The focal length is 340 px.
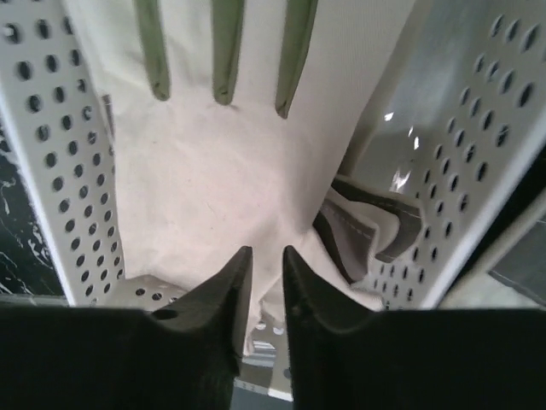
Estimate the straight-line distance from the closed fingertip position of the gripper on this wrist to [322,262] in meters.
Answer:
0.03

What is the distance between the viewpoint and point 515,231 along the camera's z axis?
0.15 m

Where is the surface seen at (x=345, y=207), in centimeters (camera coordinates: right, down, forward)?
(3.5, 0.0, 16.3)

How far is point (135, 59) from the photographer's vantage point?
15.7cm

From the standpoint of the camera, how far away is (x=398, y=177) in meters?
0.21

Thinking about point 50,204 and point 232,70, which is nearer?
point 232,70

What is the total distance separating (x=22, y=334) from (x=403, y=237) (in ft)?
0.55

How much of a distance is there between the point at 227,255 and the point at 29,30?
0.16 m

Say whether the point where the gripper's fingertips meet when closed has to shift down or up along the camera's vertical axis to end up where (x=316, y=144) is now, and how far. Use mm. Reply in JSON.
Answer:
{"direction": "up", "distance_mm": 50}

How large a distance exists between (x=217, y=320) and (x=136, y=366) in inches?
1.58

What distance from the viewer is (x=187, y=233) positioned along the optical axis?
227mm

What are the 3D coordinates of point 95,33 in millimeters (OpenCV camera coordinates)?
(-83, -81, 153)

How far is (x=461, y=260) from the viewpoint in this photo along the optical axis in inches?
5.36

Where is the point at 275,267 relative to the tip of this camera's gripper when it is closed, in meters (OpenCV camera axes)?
(0.004, 0.015, 0.047)

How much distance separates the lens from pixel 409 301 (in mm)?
169

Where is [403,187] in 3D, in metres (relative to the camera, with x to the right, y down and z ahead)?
(0.082, -0.013, 0.209)

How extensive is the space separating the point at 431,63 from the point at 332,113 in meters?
0.07

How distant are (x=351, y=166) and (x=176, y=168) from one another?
103mm

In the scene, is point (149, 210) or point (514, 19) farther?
point (149, 210)

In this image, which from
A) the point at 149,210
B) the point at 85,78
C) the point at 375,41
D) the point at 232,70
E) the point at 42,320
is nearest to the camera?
the point at 42,320

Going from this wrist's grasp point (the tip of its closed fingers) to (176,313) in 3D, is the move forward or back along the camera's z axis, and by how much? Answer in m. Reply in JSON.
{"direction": "back", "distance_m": 0.075}

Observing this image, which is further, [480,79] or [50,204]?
[50,204]

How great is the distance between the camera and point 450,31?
0.16 meters

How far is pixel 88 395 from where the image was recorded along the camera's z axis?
1.11 inches

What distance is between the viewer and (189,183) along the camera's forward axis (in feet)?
0.66

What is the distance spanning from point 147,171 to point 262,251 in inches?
3.32

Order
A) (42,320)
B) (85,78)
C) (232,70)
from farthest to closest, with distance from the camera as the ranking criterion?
(85,78) → (232,70) → (42,320)
